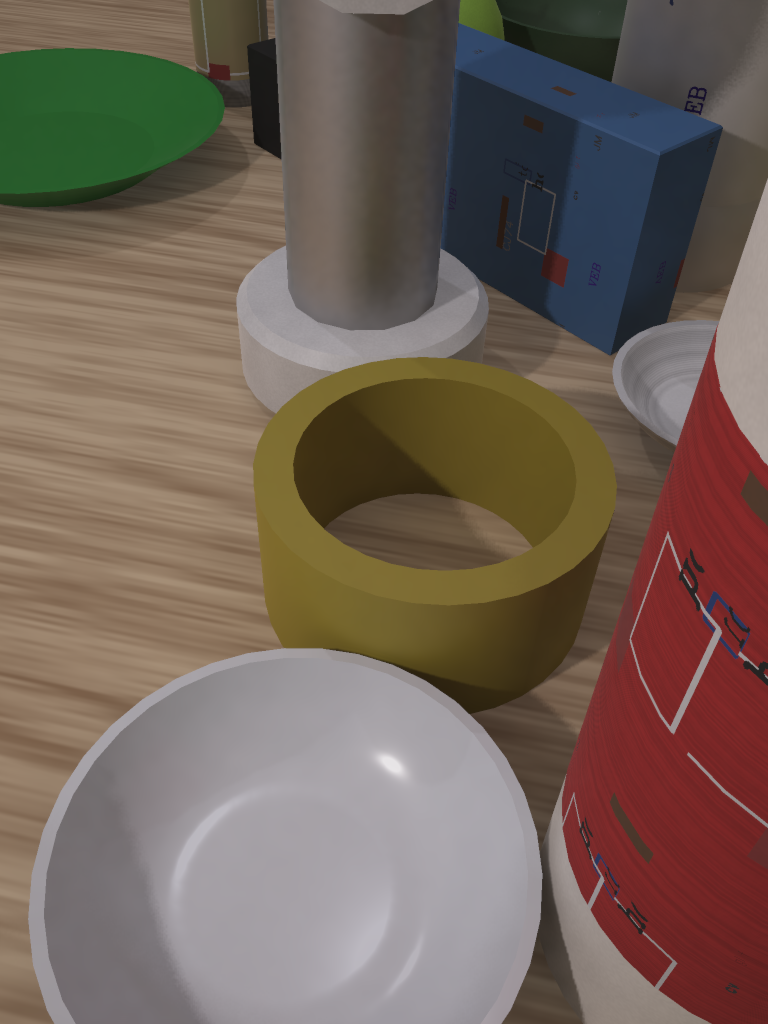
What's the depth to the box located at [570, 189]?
around 13.5 inches

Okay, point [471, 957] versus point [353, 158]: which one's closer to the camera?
point [471, 957]

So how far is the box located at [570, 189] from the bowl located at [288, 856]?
around 10.0 inches

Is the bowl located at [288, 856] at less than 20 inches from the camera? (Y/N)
Y

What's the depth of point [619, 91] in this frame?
around 13.6 inches

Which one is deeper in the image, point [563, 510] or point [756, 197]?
point [756, 197]

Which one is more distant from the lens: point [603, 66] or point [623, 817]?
point [603, 66]

